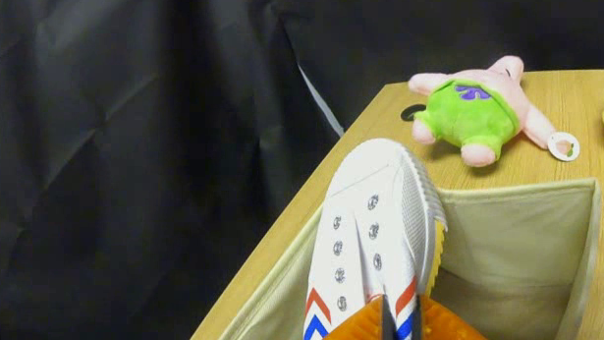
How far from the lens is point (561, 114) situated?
0.368 m

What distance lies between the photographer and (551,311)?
19.3 cm

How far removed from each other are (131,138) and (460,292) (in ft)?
2.354

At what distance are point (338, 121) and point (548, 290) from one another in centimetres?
92.5

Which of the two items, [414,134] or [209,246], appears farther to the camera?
[209,246]

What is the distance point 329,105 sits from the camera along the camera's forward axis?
1.046 m

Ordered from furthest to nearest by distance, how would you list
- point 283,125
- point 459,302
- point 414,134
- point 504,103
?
point 283,125 → point 414,134 → point 504,103 → point 459,302

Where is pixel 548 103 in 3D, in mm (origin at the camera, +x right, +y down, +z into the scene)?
(395, -130, 404)

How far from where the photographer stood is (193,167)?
809 millimetres

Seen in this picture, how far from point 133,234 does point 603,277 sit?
2.888 feet

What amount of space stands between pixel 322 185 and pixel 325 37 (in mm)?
537

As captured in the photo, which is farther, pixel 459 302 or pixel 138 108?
pixel 138 108

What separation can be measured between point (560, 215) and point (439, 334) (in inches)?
5.00

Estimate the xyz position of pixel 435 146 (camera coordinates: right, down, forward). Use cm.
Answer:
(21.1, -4.3, 48.0)

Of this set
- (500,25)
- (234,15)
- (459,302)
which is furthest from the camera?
(234,15)

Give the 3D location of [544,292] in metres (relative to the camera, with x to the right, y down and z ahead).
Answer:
(0.208, 0.134, 0.211)

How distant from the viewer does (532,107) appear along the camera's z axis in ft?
1.132

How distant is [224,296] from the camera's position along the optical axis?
1.566 feet

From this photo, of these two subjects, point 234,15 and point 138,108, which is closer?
point 138,108

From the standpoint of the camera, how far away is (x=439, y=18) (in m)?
0.609

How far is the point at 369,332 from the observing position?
0.343ft

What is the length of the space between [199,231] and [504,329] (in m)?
0.769

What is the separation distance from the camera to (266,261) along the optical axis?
1.600 ft
